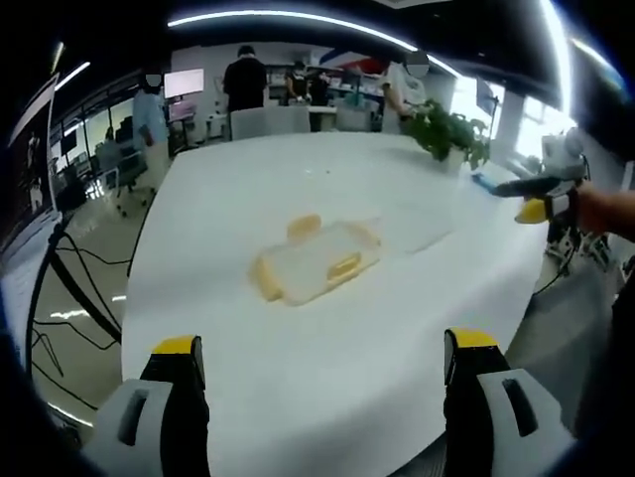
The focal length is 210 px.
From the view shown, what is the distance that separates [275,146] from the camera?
0.81 metres

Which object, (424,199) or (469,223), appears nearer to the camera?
(469,223)

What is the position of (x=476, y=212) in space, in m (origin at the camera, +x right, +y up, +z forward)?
(0.458, 0.078, 0.504)

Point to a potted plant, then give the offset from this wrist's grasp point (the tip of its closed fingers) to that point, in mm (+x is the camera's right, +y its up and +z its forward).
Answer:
[449, 134], offset (497, 456, 518)

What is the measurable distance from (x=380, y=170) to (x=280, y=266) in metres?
0.51

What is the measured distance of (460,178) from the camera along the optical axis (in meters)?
0.74

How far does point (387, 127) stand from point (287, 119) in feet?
2.92

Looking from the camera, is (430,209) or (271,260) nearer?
(271,260)

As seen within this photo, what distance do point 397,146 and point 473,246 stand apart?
0.82 metres

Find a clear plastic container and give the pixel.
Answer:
(318,260)

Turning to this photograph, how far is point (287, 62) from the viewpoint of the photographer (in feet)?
11.62

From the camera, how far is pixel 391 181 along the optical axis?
23.09 inches

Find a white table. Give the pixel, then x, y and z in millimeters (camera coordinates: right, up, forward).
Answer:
(299,338), at (-28, -113, 217)

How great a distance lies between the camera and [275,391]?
166 mm

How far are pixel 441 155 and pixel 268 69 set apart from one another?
4.74 metres

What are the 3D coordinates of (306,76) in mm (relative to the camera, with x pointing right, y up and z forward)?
(-406, 3702, 3748)

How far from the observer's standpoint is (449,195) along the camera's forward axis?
0.56 metres

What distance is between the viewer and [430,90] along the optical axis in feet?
13.96

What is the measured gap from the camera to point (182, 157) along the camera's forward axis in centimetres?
73.5

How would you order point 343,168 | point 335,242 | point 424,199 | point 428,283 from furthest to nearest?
point 343,168 → point 424,199 → point 335,242 → point 428,283
